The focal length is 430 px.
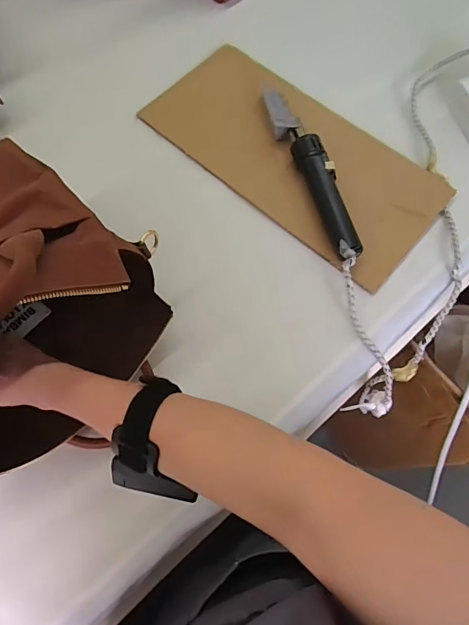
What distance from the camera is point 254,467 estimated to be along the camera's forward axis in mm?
240

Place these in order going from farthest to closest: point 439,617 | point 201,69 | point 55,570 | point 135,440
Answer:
point 201,69 > point 55,570 > point 135,440 > point 439,617

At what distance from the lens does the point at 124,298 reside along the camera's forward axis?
42.7 cm

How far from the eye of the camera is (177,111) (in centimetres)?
57.8

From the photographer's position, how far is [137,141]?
0.555 meters

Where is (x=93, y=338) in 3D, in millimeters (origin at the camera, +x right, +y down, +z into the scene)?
(-139, 26, 419)

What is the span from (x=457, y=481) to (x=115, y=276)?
159.2cm

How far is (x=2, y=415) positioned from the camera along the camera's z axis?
0.369m

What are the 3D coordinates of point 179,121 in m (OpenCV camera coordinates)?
(-0.074, -0.258, 0.574)

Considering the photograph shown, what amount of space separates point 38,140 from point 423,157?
502 millimetres

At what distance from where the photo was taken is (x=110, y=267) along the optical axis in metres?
0.340

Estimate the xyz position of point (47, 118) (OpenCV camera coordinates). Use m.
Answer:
(-0.239, -0.250, 0.546)

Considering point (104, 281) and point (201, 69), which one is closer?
point (104, 281)

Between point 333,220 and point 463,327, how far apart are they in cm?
43.1

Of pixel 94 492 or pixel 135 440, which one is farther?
pixel 94 492

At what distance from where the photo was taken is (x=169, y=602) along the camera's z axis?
50.5 cm

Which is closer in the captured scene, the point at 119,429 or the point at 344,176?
the point at 119,429

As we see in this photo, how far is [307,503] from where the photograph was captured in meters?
0.222

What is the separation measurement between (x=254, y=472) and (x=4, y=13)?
2.430 feet

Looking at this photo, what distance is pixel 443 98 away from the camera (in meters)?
0.612

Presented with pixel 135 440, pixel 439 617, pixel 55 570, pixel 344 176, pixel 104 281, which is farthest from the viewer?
pixel 344 176

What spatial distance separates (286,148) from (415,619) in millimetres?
518

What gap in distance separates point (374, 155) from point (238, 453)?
1.477ft
